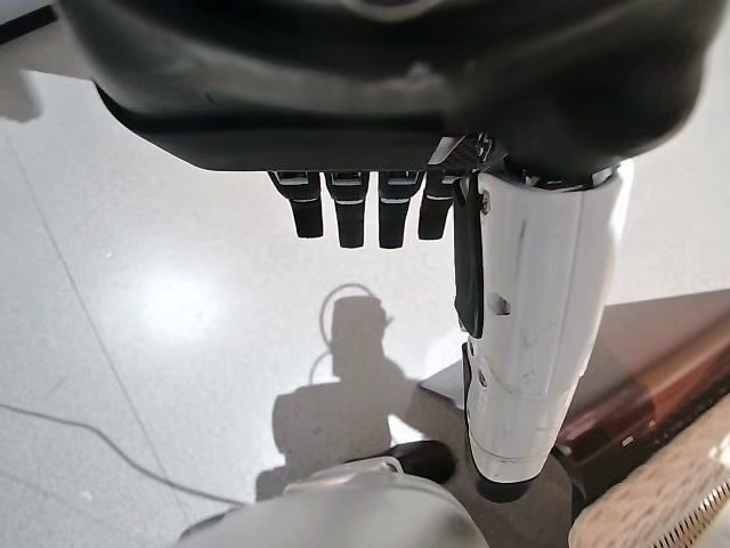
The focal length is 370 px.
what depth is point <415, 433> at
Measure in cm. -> approximately 59.3 centimetres
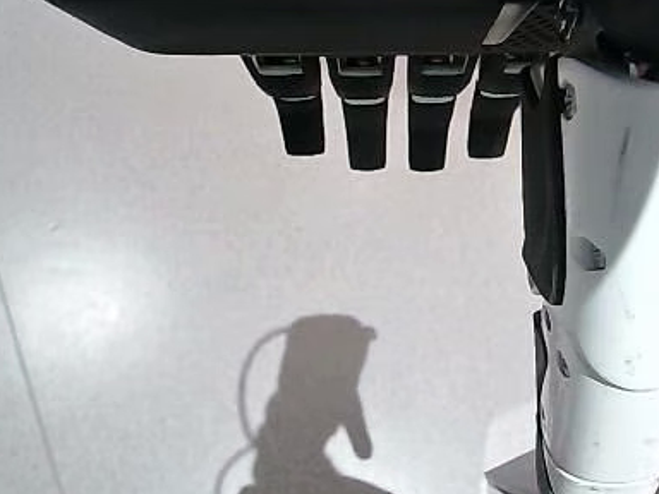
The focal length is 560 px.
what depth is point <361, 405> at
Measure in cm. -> approximately 64.5 centimetres
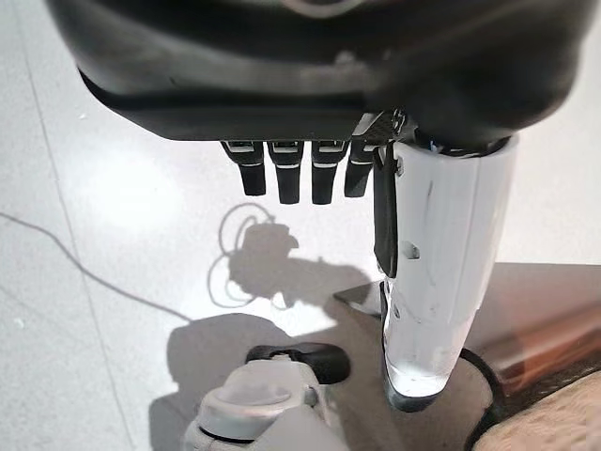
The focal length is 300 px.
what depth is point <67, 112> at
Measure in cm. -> approximately 57.3 centimetres
